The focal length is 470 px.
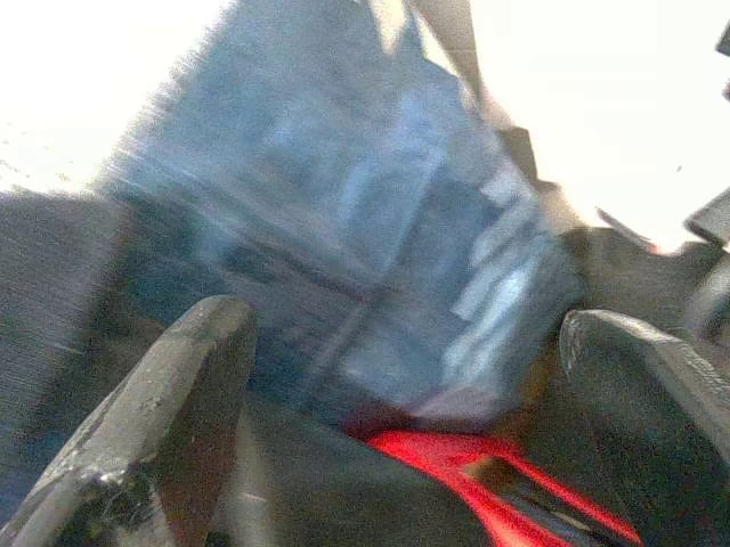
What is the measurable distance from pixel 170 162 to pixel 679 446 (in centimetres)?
23.7

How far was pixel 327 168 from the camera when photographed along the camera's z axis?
12.06 inches

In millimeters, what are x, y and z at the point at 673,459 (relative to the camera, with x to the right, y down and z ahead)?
(46, 28, 68)

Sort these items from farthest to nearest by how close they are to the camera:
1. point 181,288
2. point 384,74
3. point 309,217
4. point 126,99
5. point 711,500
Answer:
1. point 384,74
2. point 309,217
3. point 181,288
4. point 126,99
5. point 711,500

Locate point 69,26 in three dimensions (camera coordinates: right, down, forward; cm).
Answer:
(-12.2, -10.2, 18.7)

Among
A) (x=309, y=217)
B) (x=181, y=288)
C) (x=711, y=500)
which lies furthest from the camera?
(x=309, y=217)

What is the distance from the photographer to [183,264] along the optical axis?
0.825ft

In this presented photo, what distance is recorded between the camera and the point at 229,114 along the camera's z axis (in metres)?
0.253

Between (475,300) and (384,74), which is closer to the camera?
(384,74)

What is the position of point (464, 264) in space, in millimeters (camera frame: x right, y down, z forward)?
(90, -9, 428)

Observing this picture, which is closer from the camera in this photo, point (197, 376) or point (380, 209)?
point (197, 376)

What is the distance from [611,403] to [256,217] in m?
0.228

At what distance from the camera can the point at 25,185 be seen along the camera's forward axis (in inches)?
7.44

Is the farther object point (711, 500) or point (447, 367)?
point (447, 367)

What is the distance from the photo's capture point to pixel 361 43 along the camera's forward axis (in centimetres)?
32.6

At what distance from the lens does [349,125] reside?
318 millimetres

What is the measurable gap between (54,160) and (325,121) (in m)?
0.160

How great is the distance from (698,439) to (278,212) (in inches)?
9.84

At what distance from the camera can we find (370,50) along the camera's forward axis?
0.333 m

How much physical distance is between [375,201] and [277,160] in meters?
0.085

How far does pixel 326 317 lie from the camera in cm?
32.4

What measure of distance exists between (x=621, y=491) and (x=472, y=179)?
36.1cm

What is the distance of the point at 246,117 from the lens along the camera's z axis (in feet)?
0.858
